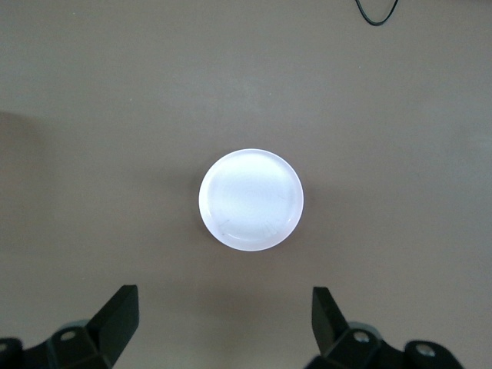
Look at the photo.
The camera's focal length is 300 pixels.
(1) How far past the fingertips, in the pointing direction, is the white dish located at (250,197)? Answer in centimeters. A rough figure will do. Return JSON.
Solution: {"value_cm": 38}
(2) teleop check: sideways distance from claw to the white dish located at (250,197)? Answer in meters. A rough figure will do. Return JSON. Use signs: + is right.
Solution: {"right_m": 0.02}
